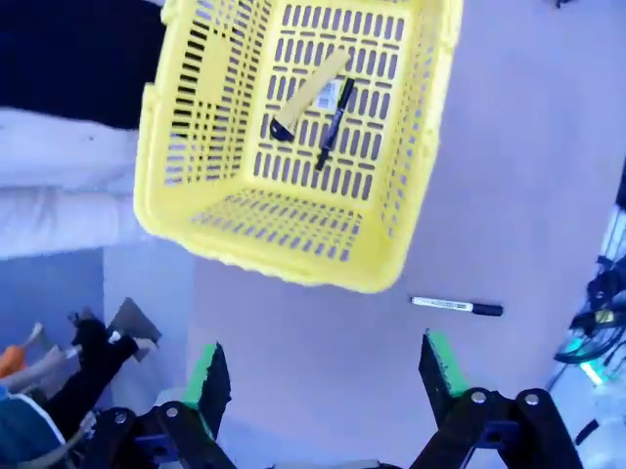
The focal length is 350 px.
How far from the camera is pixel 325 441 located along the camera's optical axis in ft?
1.88

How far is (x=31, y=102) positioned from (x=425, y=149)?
0.36 metres

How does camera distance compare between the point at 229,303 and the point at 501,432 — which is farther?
the point at 229,303

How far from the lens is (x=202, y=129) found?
36.6cm

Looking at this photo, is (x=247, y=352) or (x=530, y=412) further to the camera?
(x=247, y=352)

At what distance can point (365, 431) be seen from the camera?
1.801 ft

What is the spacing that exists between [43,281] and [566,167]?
2.69 m

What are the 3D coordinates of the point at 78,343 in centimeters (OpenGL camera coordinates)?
(-141.9, -65.1, -176.4)

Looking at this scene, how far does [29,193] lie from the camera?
0.33 metres

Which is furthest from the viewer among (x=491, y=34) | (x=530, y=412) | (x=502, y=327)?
(x=502, y=327)

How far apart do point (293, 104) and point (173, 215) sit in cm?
20.9

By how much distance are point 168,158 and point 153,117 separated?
0.166ft

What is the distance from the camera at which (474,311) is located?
0.45 meters

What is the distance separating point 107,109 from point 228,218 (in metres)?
0.20

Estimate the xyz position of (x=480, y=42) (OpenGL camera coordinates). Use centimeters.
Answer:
(22.0, 25.3, -37.5)

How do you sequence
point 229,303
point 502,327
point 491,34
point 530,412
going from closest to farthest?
point 530,412
point 491,34
point 502,327
point 229,303

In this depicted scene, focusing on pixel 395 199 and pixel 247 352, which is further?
pixel 247 352

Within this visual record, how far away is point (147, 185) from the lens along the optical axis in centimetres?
31.4

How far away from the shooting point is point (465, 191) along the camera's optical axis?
0.43 meters

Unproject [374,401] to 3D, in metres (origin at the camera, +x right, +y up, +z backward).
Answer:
(0.103, -0.269, -0.531)

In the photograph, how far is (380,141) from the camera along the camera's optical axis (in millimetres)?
435

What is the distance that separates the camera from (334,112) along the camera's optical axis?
433 mm

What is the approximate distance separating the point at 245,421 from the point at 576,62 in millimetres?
816
